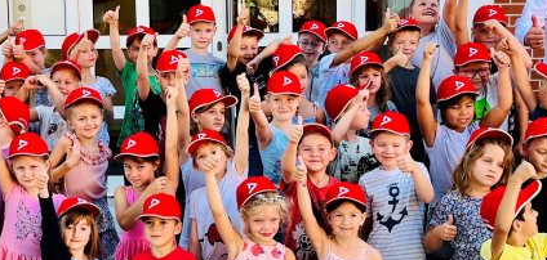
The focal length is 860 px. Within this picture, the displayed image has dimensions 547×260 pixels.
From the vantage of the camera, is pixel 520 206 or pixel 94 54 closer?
pixel 520 206

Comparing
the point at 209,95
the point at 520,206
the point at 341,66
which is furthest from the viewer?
the point at 341,66

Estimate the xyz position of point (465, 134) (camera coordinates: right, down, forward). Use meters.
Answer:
(0.99, 0.03, 4.52)

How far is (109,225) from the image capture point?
14.6ft

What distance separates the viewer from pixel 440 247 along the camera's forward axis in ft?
13.7

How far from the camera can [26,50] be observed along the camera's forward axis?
5.57 m

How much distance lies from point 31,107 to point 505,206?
2.83 meters

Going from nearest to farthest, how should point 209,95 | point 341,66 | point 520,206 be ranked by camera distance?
1. point 520,206
2. point 209,95
3. point 341,66

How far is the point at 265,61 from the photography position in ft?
18.3

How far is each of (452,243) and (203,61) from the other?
6.61 feet

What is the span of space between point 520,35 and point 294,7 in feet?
8.79

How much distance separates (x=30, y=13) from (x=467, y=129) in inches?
165

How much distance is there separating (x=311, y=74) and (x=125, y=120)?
1.24m

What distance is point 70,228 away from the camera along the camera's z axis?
387cm

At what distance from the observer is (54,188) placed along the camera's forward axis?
4.37 meters

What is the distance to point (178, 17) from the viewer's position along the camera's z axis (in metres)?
7.42

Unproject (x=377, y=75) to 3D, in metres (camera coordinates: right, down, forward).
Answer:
(0.56, -0.30, 4.71)

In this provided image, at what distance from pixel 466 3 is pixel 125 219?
2.50 m

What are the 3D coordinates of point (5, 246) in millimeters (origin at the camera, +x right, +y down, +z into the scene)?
(-1314, 573, 4127)

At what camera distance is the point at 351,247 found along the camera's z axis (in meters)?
3.91

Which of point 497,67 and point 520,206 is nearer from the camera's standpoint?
point 520,206

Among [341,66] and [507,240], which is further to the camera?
[341,66]

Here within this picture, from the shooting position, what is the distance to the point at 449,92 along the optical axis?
439 cm
